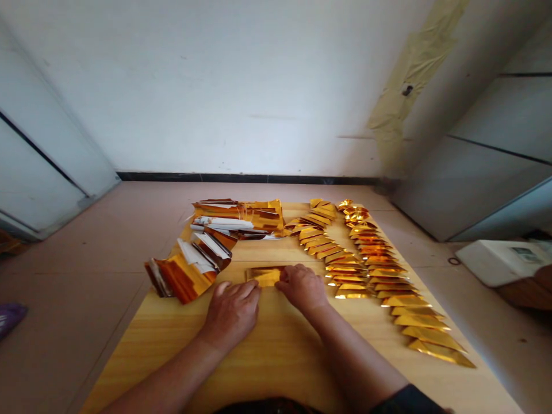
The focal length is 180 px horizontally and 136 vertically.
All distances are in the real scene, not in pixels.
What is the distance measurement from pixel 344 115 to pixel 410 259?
1.373 m

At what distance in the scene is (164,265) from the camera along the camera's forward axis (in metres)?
0.385

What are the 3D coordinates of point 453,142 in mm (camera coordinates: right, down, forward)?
(1024, -498, 1042)

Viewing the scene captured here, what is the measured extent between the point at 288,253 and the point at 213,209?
0.283 metres

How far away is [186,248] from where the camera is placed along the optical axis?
1.319ft

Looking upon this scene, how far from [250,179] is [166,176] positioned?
0.752 m

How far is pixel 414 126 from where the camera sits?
1.264 metres

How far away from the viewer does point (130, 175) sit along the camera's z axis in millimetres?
1603

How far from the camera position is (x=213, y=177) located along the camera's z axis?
65.41 inches

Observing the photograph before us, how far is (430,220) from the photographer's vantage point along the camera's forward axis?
1251 millimetres

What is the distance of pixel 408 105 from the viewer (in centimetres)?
117.8

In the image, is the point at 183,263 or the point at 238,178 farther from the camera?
the point at 238,178

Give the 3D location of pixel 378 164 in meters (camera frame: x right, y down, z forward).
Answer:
(0.937, -0.525, 1.661)

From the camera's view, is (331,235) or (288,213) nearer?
(331,235)

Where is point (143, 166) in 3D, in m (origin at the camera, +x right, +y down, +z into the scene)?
(-1.103, -0.455, 1.491)

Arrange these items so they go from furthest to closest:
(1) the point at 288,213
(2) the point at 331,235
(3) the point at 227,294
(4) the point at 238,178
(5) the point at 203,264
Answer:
(4) the point at 238,178
(1) the point at 288,213
(2) the point at 331,235
(5) the point at 203,264
(3) the point at 227,294

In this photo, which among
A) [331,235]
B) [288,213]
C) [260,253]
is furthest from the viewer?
[288,213]

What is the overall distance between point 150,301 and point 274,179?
152.4 cm

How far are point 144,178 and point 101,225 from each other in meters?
0.646

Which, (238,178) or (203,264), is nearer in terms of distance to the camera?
(203,264)

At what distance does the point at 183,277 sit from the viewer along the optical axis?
36.5 cm

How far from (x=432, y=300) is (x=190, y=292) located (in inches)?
19.29

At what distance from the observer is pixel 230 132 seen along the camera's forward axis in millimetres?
1354
